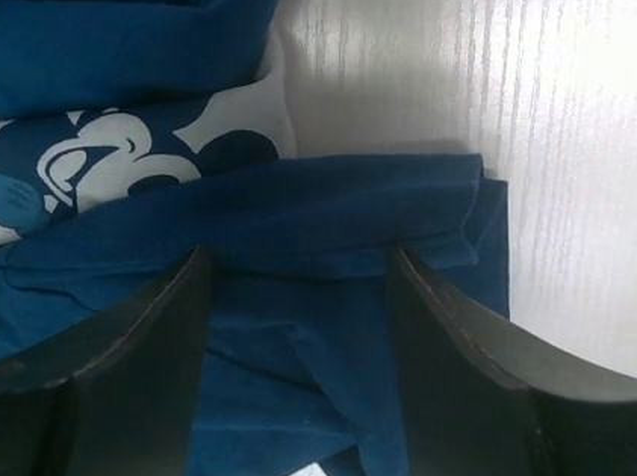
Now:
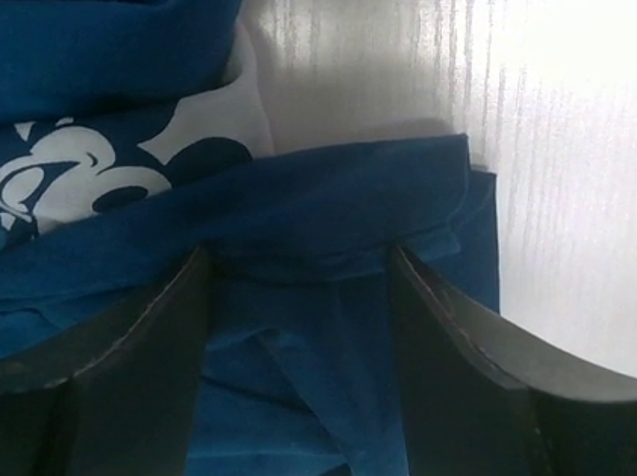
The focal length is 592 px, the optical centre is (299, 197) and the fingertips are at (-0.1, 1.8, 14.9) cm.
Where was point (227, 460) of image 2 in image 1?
[245, 435]
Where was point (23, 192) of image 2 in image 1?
[67, 172]
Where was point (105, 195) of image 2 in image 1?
[139, 181]
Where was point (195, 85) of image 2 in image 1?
[228, 82]
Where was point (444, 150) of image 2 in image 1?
[456, 160]
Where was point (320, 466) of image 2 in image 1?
[331, 446]
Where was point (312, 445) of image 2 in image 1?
[325, 424]
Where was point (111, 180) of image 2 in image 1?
[146, 167]
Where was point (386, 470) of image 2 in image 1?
[391, 455]
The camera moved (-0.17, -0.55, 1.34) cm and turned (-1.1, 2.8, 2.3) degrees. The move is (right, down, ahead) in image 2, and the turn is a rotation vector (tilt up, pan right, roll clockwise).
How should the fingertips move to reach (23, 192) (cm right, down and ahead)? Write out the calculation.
Match in image 1: (67, 172)
Lens distortion: small
With the camera's turn undone = (67, 172) rotated by (1.1, -2.8, -2.3) degrees = (32, 170)
Parallax in y = 170 - 192 = -22 px
Pixels from centre = 170 - 197 = -27 px
Depth = (focal length · move down - pixels from centre · move ahead) / parallax = (592 · (-0.55) - (-27) · 1.34) / (-22) = (-325.6 - (-36.18)) / (-22) = -289.42 / (-22) = 13.2 cm
Right of the camera = (x - centre x) · depth / focal length = (23 - 299) · 13.2 / 592 = -6.2 cm
Down from the camera = (y - centre y) · depth / focal length = (192 - 197) · 13.2 / 592 = -0.1 cm
From the fingertips = (right, down, depth) - fingertips = (-6.2, -0.1, 13.2) - (-0.1, 1.8, 14.9) = (-6.1, -1.9, -1.7) cm
If I closed now, would that point be between the fingertips? no
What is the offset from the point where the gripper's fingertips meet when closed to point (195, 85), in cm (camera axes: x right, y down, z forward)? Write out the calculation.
Match in image 1: (228, 82)
Lens distortion: small
With the camera's turn undone = (228, 82) rotated by (1.1, -2.8, -2.3) degrees = (193, 73)
Parallax in y = 73 - 85 = -12 px
Pixels from centre = 73 - 197 = -124 px
Depth = (focal length · move down - pixels from centre · move ahead) / parallax = (592 · (-0.55) - (-124) · 1.34) / (-12) = (-325.6 - (-166.16)) / (-12) = -159.44 / (-12) = 13.3 cm
Right of the camera = (x - centre x) · depth / focal length = (195 - 299) · 13.3 / 592 = -2.3 cm
Down from the camera = (y - centre y) · depth / focal length = (85 - 197) · 13.3 / 592 = -2.5 cm
From the fingertips = (right, down, depth) - fingertips = (-2.3, -2.5, 13.3) - (-0.1, 1.8, 14.9) = (-2.2, -4.3, -1.6) cm
If I closed now, would that point be between the fingertips? no
